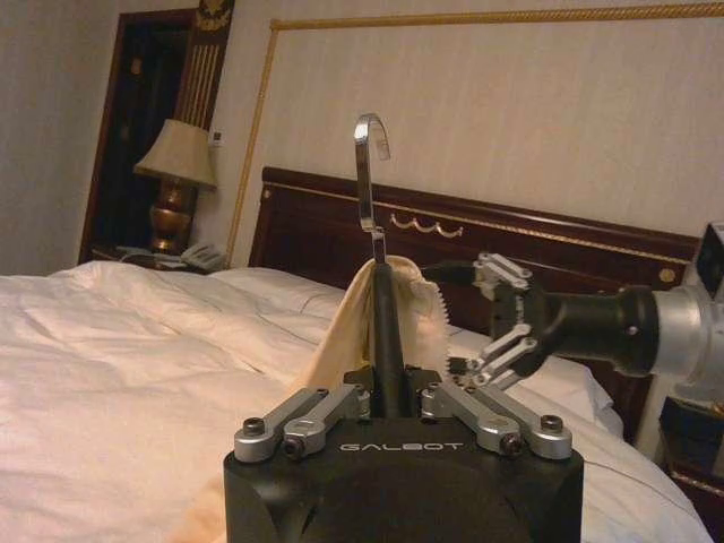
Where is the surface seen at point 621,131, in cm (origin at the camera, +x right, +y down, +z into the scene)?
(96.3, -54.6, 165.7)

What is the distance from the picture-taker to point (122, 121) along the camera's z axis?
10.938 ft

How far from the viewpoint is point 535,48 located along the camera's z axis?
5.943 feet

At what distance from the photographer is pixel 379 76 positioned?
2158mm

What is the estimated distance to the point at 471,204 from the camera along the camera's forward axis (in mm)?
1857

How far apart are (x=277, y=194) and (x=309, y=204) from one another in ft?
0.719

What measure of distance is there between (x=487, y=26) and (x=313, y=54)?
91.8 cm

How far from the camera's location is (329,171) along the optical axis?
89.79 inches

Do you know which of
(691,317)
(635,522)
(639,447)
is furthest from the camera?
(639,447)

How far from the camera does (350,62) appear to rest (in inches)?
88.34

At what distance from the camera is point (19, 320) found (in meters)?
0.971

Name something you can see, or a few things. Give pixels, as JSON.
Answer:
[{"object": "fabric", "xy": [345, 328]}]

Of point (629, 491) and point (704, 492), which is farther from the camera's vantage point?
point (704, 492)

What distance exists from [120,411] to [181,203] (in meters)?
2.079

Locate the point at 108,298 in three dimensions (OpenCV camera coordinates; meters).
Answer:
(-0.812, 0.065, 1.399)

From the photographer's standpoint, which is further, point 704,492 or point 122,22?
point 122,22

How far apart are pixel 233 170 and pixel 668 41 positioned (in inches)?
84.31

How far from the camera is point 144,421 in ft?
2.217
